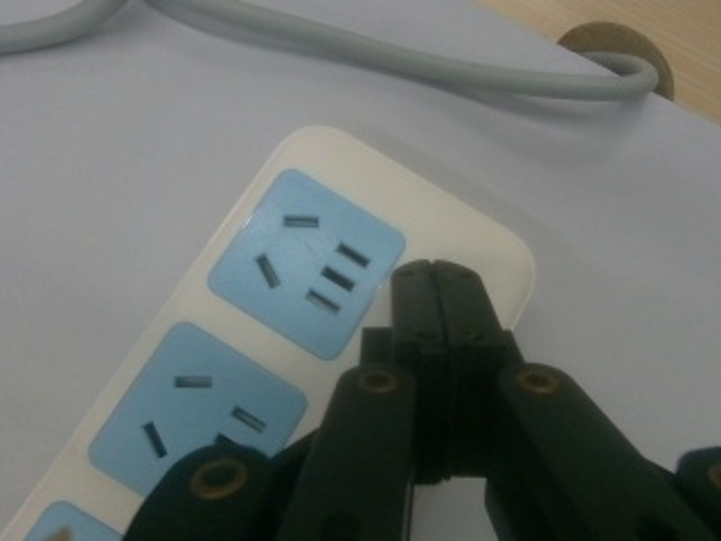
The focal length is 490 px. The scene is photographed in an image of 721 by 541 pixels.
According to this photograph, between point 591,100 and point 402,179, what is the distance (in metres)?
0.071

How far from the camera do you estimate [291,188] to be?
116 mm

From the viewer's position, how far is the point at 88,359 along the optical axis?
0.446 ft

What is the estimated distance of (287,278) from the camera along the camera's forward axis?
11.1 centimetres

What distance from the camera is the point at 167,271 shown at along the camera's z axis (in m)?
0.141

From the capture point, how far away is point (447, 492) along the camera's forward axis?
130mm

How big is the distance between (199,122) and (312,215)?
6.1 centimetres

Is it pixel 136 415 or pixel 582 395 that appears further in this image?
pixel 136 415

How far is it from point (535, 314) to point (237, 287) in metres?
0.085

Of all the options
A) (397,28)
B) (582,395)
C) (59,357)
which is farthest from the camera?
(397,28)

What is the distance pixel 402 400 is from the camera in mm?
67

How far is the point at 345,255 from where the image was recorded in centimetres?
11.3

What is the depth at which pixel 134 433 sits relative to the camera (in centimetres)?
10.4

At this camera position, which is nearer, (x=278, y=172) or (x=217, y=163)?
(x=278, y=172)

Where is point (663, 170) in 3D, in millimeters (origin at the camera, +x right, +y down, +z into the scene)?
(97, -32, 151)

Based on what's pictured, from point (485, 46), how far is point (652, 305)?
0.098m

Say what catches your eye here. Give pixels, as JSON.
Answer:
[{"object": "cable", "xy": [361, 50]}]

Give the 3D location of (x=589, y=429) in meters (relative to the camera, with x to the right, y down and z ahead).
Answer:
(0.029, 0.020, 0.059)
